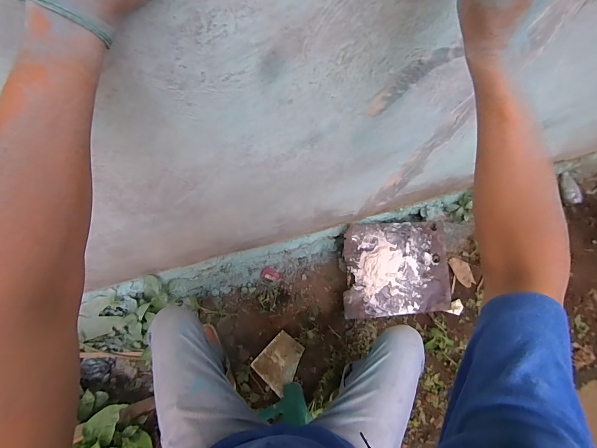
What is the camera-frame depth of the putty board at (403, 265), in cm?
116.5
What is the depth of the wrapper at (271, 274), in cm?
121.8
